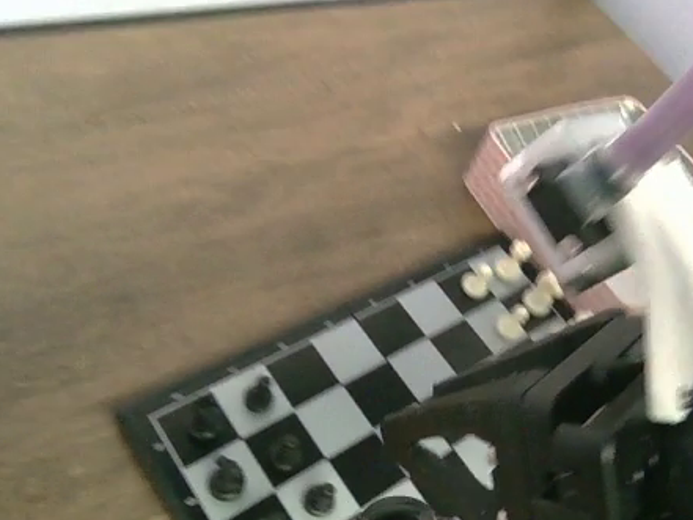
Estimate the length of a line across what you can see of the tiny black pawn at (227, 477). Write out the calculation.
Real span ≈ 1.9 cm
Opposite edges: (220, 500), (233, 461)
Span in pixels = √((233 - 220)² + (500 - 461)²) = 41 px
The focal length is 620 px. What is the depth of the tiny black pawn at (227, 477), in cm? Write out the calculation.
Depth = focal length · real span / span in pixels = 620 · 1.9 / 41 = 28.7 cm
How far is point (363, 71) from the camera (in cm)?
52.2
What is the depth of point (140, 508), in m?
0.298
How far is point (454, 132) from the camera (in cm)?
51.2
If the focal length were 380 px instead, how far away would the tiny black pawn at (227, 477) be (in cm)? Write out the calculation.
Depth = focal length · real span / span in pixels = 380 · 1.9 / 41 = 17.6 cm
